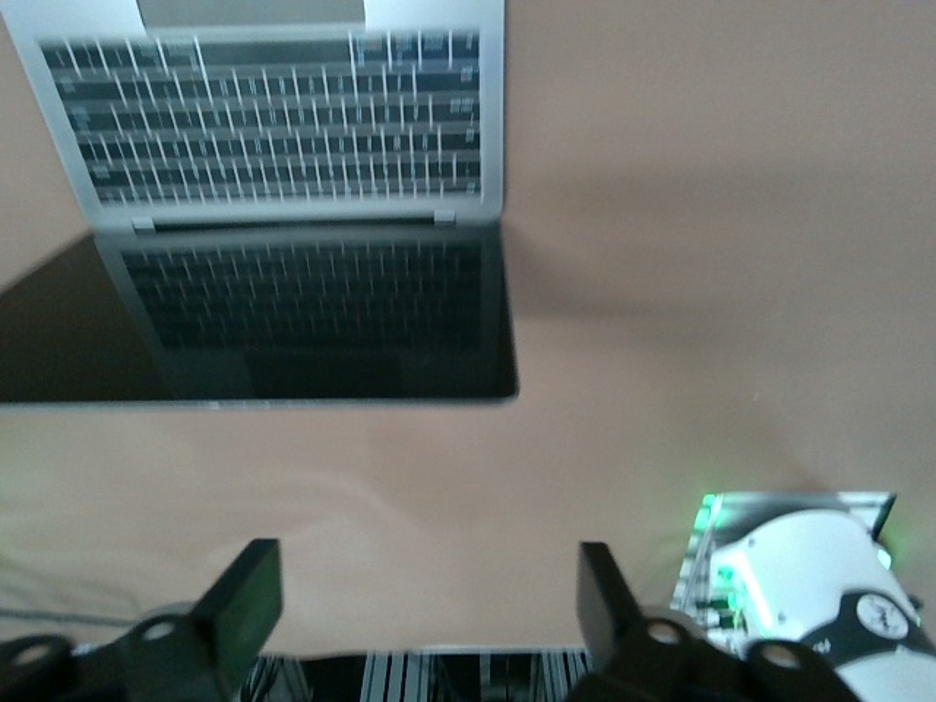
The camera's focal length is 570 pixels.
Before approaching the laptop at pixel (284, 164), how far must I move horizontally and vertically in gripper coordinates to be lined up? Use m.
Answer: The gripper should go 0.115 m left and 0.162 m up.
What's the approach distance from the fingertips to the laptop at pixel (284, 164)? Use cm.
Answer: Approx. 24.4 cm.
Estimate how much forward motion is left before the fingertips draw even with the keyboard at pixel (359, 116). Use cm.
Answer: Roughly 23.0 cm.
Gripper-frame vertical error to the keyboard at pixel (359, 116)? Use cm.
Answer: The gripper should go 19.0 cm up.
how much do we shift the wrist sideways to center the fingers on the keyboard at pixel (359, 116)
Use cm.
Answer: For the keyboard at pixel (359, 116): 6.1 cm left.
